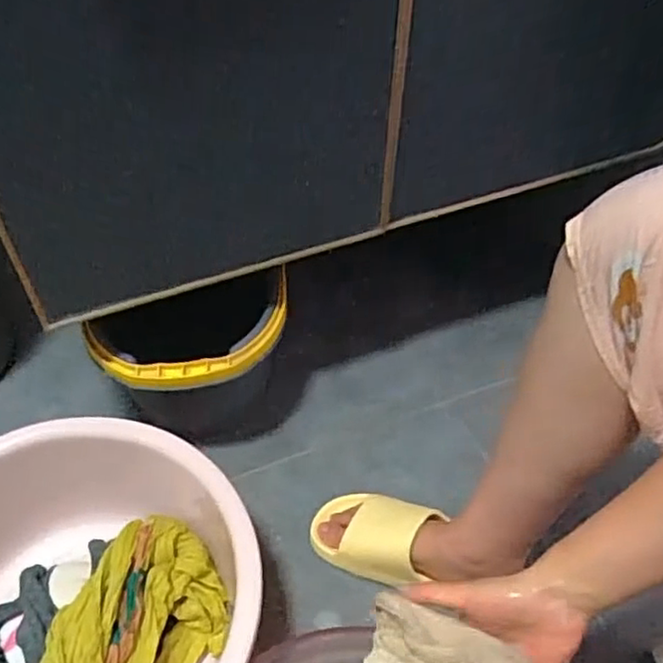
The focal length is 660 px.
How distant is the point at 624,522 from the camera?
43.8 centimetres

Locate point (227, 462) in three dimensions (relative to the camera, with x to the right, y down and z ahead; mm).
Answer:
(-136, 174, 823)

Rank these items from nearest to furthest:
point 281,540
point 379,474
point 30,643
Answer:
point 30,643 < point 281,540 < point 379,474

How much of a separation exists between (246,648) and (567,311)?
0.389 m

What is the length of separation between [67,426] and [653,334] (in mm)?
550

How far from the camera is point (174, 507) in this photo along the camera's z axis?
0.749 m

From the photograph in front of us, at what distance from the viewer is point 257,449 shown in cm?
84.1

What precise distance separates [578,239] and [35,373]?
28.41 inches

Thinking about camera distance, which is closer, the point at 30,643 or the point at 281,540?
the point at 30,643

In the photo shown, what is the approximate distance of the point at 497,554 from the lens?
24.82 inches

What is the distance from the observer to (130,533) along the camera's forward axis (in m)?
0.649

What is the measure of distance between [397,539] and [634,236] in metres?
0.409

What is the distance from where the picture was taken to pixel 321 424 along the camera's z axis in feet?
2.850

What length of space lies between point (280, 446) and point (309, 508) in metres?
0.101

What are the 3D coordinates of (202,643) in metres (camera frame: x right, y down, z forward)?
(-0.137, 0.333, 0.645)

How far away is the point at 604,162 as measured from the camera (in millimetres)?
831

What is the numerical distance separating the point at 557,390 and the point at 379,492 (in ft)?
1.149

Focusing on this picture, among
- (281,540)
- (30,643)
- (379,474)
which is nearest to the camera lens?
(30,643)

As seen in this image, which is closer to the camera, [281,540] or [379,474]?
[281,540]

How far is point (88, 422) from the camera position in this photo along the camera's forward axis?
0.681 meters

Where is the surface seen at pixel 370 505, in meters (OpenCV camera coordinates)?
(0.044, 0.210, 0.760)

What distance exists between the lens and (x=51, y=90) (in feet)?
1.764
